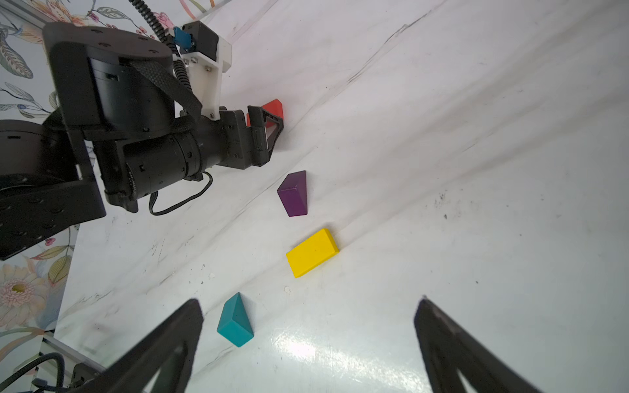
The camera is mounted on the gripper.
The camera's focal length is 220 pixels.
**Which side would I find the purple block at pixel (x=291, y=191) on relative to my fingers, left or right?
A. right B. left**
B

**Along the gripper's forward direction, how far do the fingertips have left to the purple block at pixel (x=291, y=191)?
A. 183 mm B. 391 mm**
A

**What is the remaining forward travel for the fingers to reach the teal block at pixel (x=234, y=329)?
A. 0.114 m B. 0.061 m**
A

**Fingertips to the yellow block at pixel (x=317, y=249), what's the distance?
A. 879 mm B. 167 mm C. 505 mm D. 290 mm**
B

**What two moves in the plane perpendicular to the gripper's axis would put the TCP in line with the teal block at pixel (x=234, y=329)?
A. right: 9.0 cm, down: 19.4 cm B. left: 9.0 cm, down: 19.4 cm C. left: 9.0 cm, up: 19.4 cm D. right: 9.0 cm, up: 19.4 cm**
B

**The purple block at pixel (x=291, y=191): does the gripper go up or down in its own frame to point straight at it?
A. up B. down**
B

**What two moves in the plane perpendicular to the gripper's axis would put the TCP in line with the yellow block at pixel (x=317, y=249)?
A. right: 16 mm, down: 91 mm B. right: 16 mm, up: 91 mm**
A

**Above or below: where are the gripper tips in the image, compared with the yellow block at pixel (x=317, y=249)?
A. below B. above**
A

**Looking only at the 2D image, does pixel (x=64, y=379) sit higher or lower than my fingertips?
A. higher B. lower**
B

